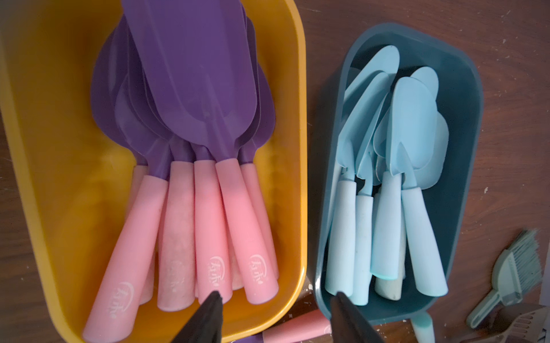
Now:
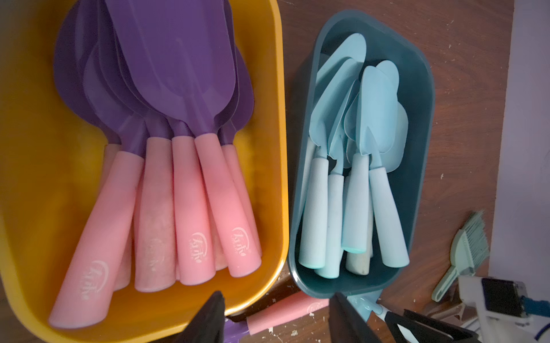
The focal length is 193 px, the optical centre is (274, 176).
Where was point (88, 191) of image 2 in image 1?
[118, 207]
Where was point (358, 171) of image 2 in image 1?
[389, 191]
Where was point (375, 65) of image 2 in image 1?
[409, 75]
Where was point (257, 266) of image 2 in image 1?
[274, 293]
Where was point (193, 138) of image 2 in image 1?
[214, 162]
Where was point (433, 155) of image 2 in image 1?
[476, 167]
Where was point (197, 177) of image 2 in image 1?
[217, 201]
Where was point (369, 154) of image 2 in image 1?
[401, 173]
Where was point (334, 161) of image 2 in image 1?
[362, 181]
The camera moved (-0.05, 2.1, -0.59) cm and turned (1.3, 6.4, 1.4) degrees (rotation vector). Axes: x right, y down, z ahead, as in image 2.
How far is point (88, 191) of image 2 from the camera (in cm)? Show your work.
Same point in image 1: (118, 207)
Lens distortion: small
Without the rotation = (118, 207) rotated by (-1.3, -6.4, -1.4) degrees = (79, 220)
Disparity in y = 220 - 191 = 29 px
Pixels from centre = 220 - 176 = 44 px
Depth = (focal length × move down - pixels from centre × move ahead) / disparity = (193 × 2.1 - 44 × (-0.59)) / 29 = (405.3 - (-25.96)) / 29 = 431.26 / 29 = 14.9 cm
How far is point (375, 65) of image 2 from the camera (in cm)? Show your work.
Same point in image 1: (409, 75)
Lens distortion: small, but non-square pixels can throw off triangulation
Estimated depth ≈ 22.0 cm
